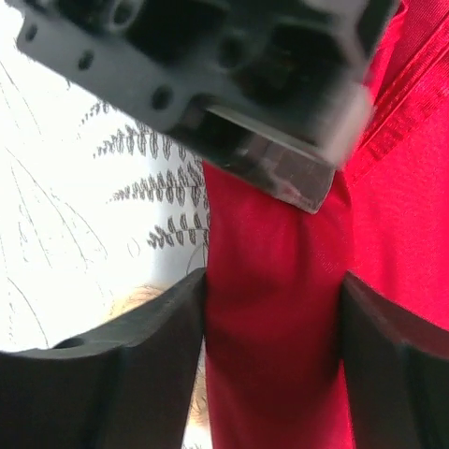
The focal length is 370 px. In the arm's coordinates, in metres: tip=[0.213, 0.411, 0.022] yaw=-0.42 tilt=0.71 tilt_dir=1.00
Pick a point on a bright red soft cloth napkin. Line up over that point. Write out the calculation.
Bright red soft cloth napkin: at (448, 210)
Spot straight below the gripper: (270, 275)
Error right in the image ≈ 0.080 m
Error up in the image ≈ 0.025 m
Image right, in the arm's axes = (cos(yaw), sin(yaw)) = (cos(-0.42), sin(-0.42)) = (0.913, -0.408)
Image up, in the arm's axes = (-sin(yaw), cos(yaw)) = (0.408, 0.913)
Move = error right * image right + error up * image up = 0.080 * (0.913, -0.408) + 0.025 * (0.408, 0.913) = (0.083, -0.010) m
New position = tip + move = (0.213, 0.411) + (0.083, -0.010) = (0.296, 0.401) m
Distance to move = sqrt(0.083^2 + (-0.010)^2) = 0.084 m
Lined up before the move (within 0.02 m)? 0.084 >= 0.02, so no
